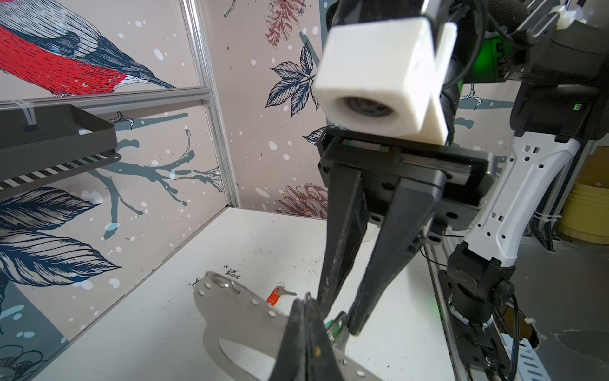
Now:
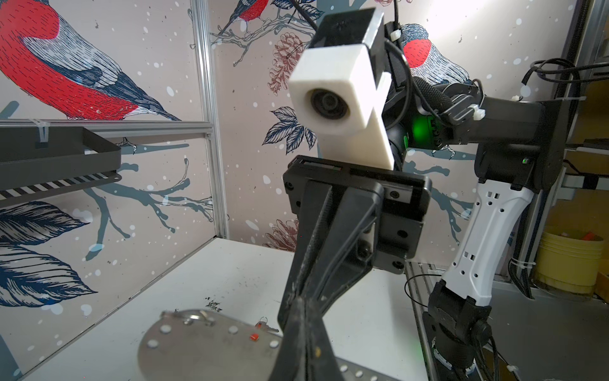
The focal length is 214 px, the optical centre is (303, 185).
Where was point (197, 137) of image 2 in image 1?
[195, 105]
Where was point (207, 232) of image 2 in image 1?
[218, 202]
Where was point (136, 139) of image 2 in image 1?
[131, 112]
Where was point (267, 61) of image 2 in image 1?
[262, 7]
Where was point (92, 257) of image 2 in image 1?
[110, 236]
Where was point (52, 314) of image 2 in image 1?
[84, 289]
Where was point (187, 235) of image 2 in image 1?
[199, 207]
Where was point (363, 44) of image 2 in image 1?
moved
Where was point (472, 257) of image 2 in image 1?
[500, 218]
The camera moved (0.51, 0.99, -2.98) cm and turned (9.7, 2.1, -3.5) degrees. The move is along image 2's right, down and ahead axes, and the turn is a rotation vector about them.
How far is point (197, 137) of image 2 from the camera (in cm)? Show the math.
Same point in image 1: (195, 105)
Lens distortion: small
Corrected for the turn = (195, 105) rotated by (-9.7, -2.1, 3.5) degrees = (195, 137)
Parallax in x = 195 - 197 = -2 px, too small to triangulate
Depth: about 78.2 cm
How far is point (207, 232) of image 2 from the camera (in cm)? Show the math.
Same point in image 1: (218, 202)
Lens distortion: small
Corrected for the turn = (218, 202) rotated by (-9.7, -2.1, 3.5) degrees = (204, 234)
Parallax in x = 204 - 207 = -3 px, too small to triangulate
Depth: about 87.6 cm
